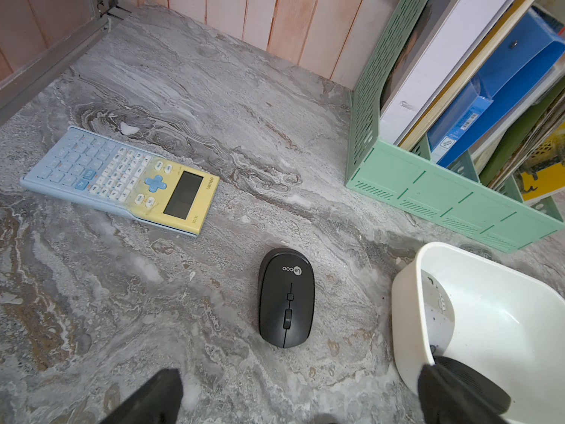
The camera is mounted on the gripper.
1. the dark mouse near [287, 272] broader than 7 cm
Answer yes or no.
No
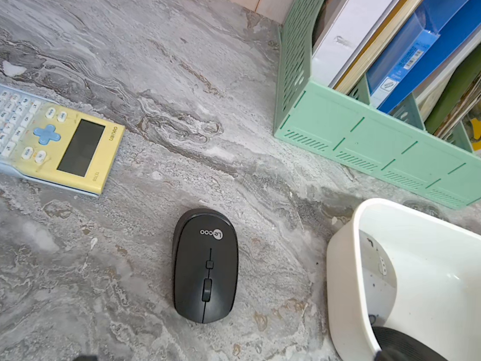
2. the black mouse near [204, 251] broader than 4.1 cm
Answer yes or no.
Yes
